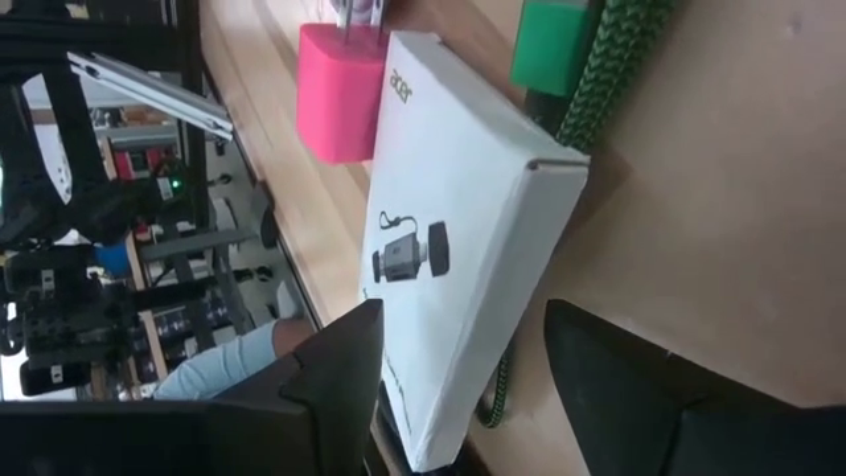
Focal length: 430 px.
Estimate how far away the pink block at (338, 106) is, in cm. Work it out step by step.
Physical size ≈ 4.2 cm
Endpoints: (335, 163), (343, 38)
Apparent size = √((343 - 335)² + (163 - 38)²) = 125 px
Depth = focal length × physical size / apparent size = 430 × 4.2 / 125 = 14.4 cm
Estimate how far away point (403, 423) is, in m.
0.150
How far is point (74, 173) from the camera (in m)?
0.525
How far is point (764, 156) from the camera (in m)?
0.075
